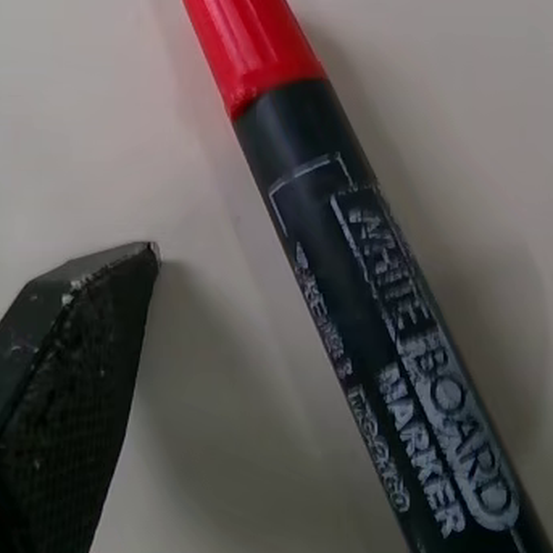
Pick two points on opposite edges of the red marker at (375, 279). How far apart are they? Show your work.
Actual size: about 1.6 cm
Edge pixels: (310, 311), (415, 261)
Apparent size = sqrt((415 - 310)^2 + (311 - 261)^2) = 116 px
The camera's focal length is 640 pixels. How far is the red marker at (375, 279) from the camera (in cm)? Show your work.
Distance from the camera = focal length * actual size / apparent size = 640 * 1.6 / 116 = 8.8 cm
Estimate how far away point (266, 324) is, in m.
0.101
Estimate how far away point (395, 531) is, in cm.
9.4
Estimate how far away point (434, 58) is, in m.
0.121
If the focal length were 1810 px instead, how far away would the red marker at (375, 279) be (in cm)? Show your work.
Distance from the camera = focal length * actual size / apparent size = 1810 * 1.6 / 116 = 25.0 cm
